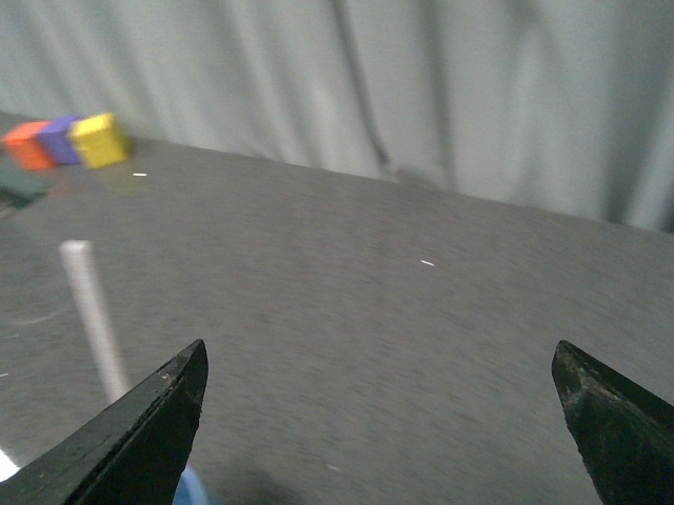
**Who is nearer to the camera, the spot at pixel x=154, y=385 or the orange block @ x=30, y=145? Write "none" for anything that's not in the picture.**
The spot at pixel x=154, y=385 is in front.

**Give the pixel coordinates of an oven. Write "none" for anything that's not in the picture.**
none

